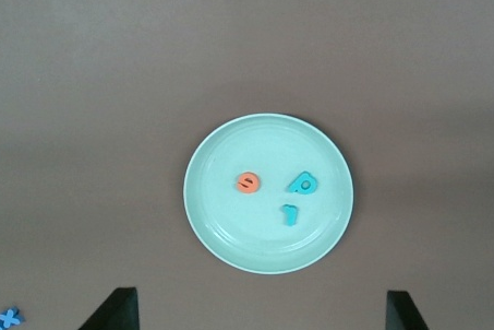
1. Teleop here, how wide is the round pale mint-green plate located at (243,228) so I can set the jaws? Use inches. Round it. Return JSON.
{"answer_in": 8}
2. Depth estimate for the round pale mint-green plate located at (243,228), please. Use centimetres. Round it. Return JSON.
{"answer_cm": 52}
